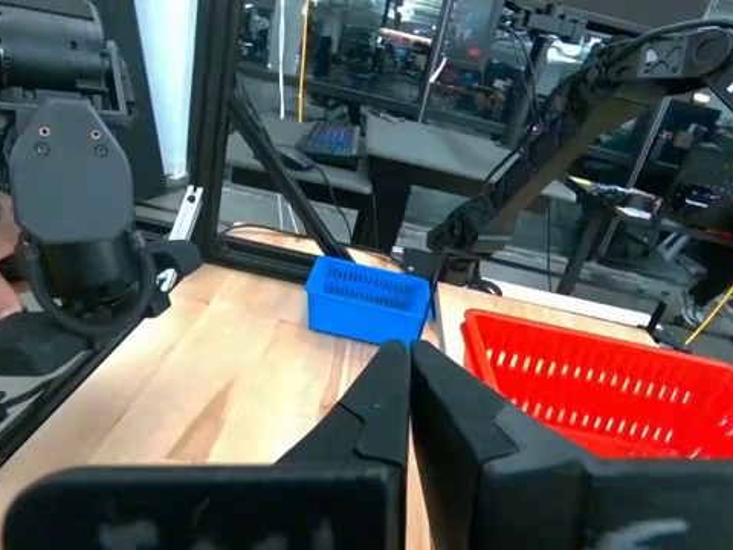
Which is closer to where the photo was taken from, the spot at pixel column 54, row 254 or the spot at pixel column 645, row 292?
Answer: spot at pixel column 54, row 254
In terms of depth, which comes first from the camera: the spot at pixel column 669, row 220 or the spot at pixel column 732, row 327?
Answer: spot at pixel column 669, row 220
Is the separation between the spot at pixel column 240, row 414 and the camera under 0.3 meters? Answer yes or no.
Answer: no
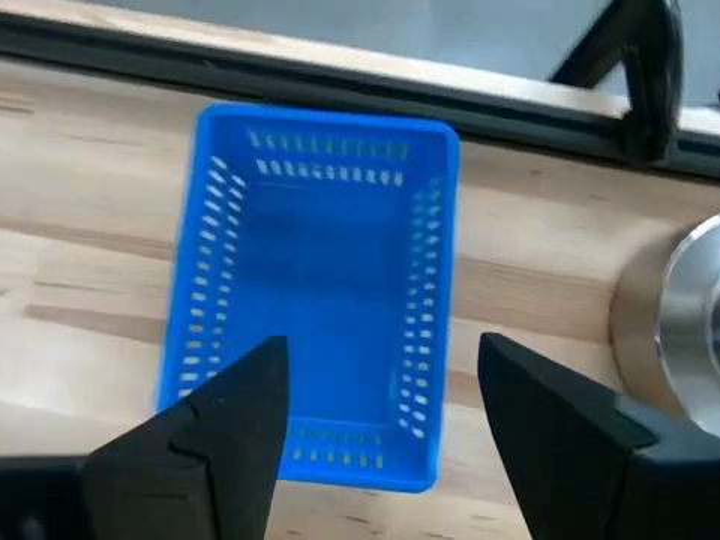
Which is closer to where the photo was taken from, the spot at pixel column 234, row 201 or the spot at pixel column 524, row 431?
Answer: spot at pixel column 524, row 431
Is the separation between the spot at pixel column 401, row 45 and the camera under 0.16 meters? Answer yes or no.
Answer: no
